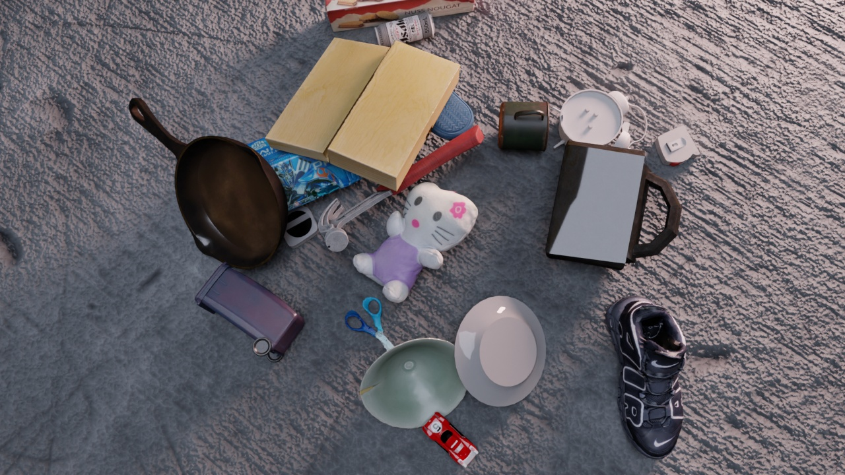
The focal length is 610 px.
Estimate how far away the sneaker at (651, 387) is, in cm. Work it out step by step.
Edges: (637, 295), (659, 458)
True size across the view ≈ 24.7 cm
Size in pixels = √((659 - 637)² + (458 - 295)²) = 164 px
Depth = focal length · true size / size in pixels = 610 · 24.7 / 164 = 91.9 cm
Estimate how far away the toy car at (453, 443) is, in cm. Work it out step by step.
Edges: (428, 420), (472, 460)
True size across the view ≈ 9.4 cm
Size in pixels = √((472 - 428)² + (460 - 420)²) = 59 px
Depth = focal length · true size / size in pixels = 610 · 9.4 / 59 = 97.2 cm
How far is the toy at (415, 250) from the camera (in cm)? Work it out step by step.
Edges: (468, 198), (384, 296)
True size across the view ≈ 21.5 cm
Size in pixels = √((468 - 384)² + (296 - 198)²) = 129 px
Depth = focal length · true size / size in pixels = 610 · 21.5 / 129 = 101.7 cm
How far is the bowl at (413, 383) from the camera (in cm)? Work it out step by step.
Edges: (359, 389), (465, 389)
True size across the view ≈ 16.9 cm
Size in pixels = 465 - 359 = 106 px
Depth = focal length · true size / size in pixels = 610 · 16.9 / 106 = 97.3 cm
